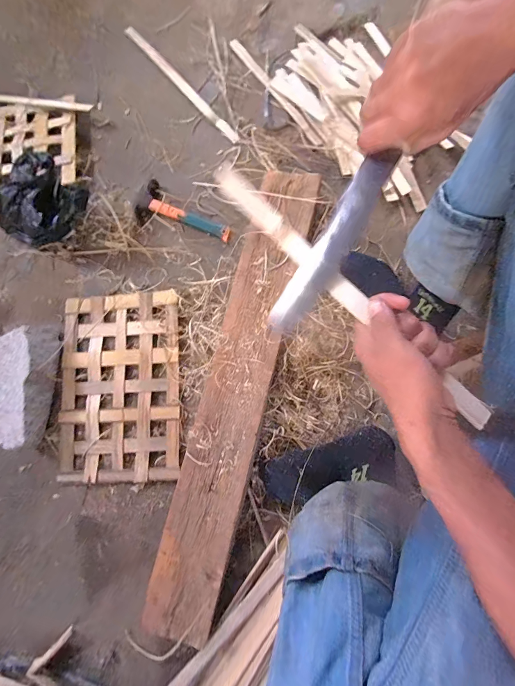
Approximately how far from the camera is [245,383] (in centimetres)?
56.5

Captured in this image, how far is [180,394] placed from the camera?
0.611 meters

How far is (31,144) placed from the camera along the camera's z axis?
70.1cm

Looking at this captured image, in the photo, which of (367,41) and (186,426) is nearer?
(186,426)

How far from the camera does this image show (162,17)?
0.776 meters

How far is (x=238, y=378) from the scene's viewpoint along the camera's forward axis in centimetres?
56.8

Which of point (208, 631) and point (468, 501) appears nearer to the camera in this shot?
point (468, 501)

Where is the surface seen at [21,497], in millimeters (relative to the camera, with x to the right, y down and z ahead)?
(-427, 280, 587)

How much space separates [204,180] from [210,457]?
0.559 m

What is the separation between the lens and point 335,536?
1.262 ft

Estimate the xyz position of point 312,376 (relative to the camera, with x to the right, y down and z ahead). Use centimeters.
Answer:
(10.0, 6.1, 59.5)

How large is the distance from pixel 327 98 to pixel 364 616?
89.2 centimetres

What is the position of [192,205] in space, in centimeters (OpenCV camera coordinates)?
(-13.7, -28.9, 68.2)

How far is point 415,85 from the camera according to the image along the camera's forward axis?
9.79 inches

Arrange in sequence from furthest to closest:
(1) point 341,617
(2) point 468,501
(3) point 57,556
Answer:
(3) point 57,556
(1) point 341,617
(2) point 468,501

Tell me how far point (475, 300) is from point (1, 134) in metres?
0.991

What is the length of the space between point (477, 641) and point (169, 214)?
2.436 feet

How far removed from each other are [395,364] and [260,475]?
39.6cm

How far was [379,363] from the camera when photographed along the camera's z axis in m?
0.270

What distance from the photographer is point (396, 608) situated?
30.0cm

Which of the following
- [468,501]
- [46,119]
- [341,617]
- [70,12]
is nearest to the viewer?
[468,501]

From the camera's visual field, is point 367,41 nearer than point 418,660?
No

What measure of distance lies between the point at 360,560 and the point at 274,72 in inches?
36.75
